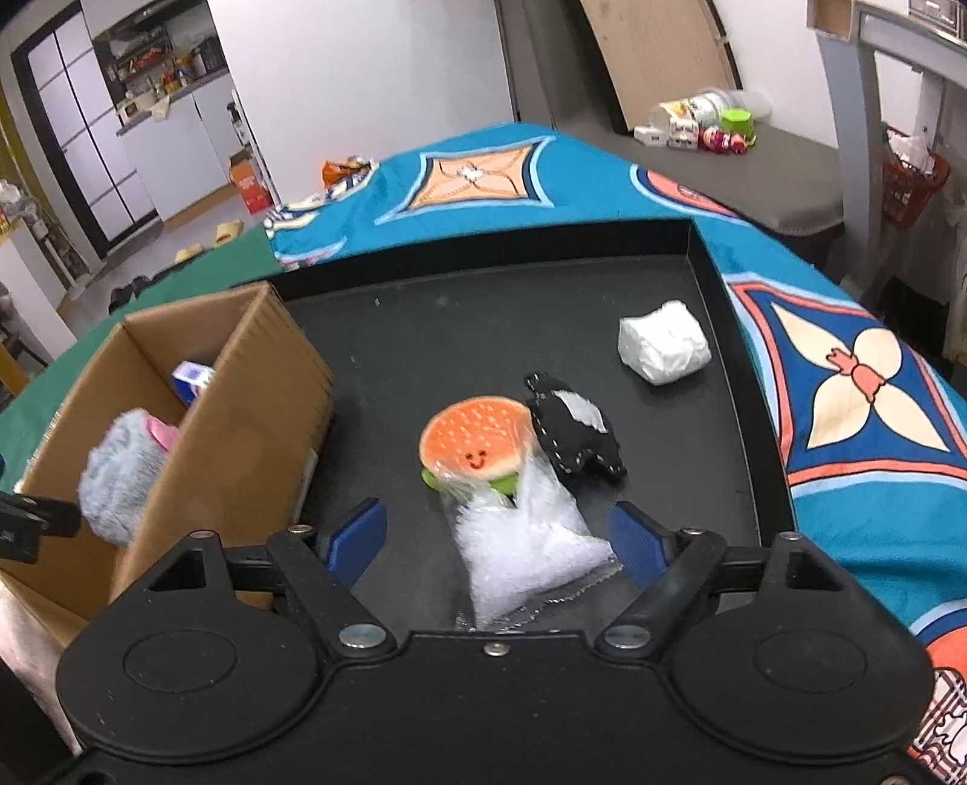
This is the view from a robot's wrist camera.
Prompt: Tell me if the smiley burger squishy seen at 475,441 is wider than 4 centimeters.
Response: Yes.

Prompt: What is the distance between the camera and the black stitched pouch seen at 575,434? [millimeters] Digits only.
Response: 198

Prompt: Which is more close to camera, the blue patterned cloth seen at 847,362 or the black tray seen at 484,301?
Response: blue patterned cloth

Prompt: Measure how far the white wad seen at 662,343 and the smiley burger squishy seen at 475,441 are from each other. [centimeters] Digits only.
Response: 11.1

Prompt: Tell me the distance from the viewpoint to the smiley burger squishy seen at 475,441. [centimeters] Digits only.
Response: 20.6

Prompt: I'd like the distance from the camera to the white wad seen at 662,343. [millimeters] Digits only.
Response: 227

